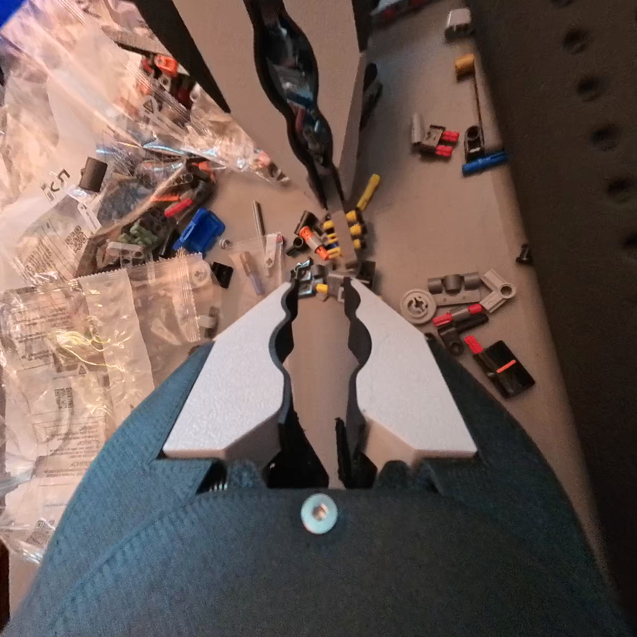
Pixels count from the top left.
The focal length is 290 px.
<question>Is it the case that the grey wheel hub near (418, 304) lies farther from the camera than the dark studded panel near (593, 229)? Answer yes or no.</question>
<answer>Yes.</answer>
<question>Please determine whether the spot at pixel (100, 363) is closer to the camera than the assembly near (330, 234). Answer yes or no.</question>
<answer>No.</answer>
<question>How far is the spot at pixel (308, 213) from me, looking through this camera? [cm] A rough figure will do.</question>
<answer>18 cm.</answer>
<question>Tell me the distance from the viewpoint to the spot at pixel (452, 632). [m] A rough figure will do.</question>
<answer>0.04 m.</answer>
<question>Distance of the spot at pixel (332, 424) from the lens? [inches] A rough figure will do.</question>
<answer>7 in.</answer>
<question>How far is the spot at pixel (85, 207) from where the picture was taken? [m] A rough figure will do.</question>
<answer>0.22 m.</answer>
